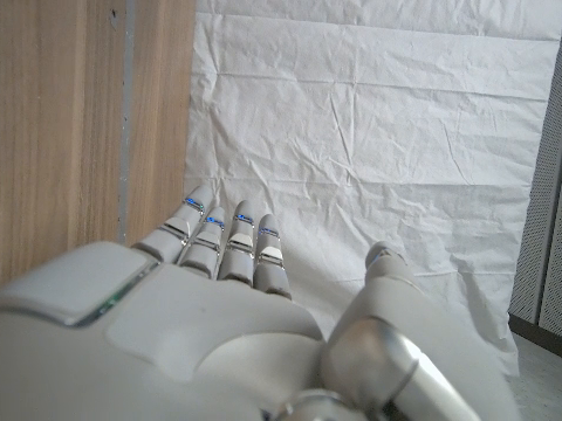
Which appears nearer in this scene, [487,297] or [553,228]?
[487,297]

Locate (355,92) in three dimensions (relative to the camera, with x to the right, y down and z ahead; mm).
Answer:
(163, -239, 580)

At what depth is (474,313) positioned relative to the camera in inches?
26.40

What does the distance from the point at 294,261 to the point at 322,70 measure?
1.278 ft

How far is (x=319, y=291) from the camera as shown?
0.598m

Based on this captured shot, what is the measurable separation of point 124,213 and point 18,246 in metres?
0.138

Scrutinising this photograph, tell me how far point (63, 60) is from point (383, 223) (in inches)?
23.27

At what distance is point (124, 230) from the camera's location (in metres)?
0.304

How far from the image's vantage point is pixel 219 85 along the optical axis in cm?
54.8

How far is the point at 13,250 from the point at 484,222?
82.9 cm

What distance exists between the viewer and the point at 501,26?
605mm

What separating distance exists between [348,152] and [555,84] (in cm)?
143.4

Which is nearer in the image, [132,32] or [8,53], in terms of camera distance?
[8,53]

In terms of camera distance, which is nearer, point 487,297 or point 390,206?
point 390,206

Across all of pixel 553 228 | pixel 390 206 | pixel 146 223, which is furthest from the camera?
pixel 553 228

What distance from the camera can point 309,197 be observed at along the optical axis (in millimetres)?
574

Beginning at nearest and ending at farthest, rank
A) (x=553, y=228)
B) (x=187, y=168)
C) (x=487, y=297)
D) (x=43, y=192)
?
(x=43, y=192)
(x=187, y=168)
(x=487, y=297)
(x=553, y=228)

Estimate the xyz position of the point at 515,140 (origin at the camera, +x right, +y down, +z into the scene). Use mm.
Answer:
(561, -153, 633)

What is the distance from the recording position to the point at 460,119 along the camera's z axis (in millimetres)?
611

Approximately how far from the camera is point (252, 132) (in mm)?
555

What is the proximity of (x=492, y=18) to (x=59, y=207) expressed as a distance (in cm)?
85.9

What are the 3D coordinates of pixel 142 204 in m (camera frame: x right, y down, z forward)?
(-0.188, -0.008, 0.348)

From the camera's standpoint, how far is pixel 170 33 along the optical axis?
15.94 inches
